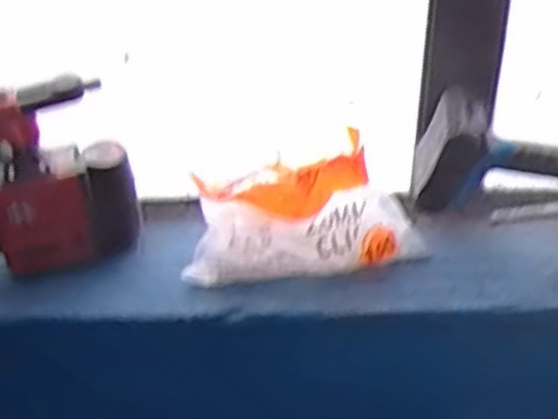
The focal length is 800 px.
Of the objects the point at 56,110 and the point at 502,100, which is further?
the point at 502,100

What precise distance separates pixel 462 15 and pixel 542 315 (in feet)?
0.918

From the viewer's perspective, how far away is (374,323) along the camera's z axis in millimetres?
745

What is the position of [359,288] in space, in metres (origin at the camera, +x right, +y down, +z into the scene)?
(0.075, 0.073, 0.740)

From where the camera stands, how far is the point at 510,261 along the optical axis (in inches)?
29.42

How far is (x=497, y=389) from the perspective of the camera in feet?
2.536

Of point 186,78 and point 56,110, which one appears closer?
point 56,110

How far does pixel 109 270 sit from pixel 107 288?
0.017m

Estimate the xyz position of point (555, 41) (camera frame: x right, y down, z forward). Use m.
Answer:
(0.255, -0.155, 0.733)

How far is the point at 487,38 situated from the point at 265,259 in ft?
0.942

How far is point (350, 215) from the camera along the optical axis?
28.56 inches

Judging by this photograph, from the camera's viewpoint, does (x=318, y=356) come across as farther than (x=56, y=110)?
Yes

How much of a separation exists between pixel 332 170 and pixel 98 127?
0.219 m

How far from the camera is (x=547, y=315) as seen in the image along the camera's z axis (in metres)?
0.715

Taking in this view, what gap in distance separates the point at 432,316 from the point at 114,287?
0.301 metres

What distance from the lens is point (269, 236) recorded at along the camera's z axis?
73.3 centimetres

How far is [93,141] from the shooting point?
755 mm

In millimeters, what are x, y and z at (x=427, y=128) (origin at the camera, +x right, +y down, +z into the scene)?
(142, -77, 763)

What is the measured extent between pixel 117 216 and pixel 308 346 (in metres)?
0.219

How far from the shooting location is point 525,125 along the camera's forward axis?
0.775 meters

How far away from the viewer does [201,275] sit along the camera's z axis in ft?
2.429
